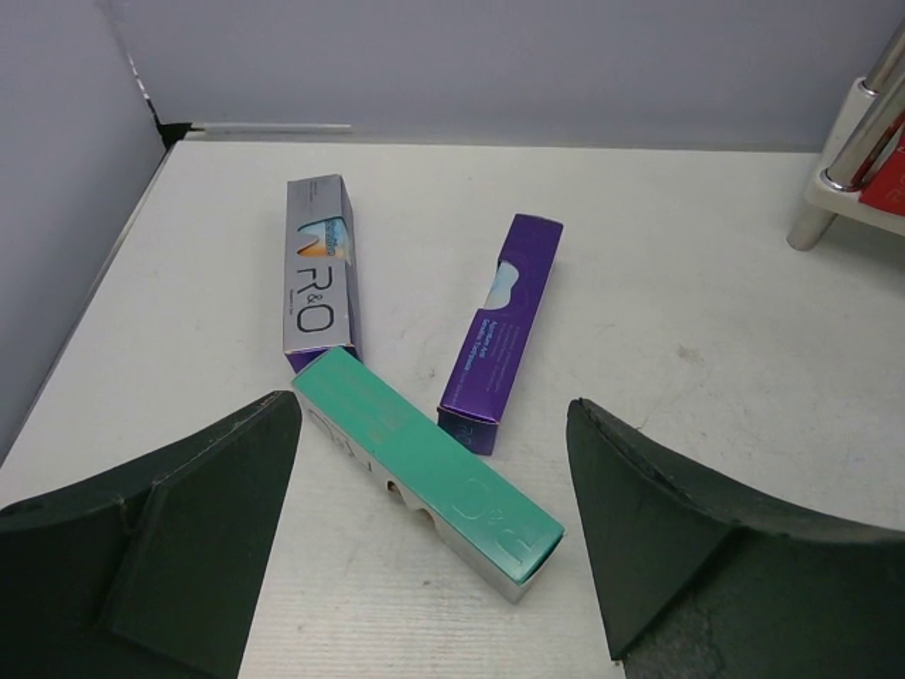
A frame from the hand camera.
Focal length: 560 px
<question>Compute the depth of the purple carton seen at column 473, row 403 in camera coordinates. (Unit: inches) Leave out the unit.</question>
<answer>13.4</answer>
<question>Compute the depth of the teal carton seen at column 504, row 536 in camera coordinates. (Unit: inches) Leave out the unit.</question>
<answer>11.5</answer>
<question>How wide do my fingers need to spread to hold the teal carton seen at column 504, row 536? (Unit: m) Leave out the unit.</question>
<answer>0.042</answer>
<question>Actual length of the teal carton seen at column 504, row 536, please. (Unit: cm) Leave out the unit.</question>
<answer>18.3</answer>
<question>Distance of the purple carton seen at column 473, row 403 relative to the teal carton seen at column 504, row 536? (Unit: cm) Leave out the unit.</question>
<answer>8.2</answer>
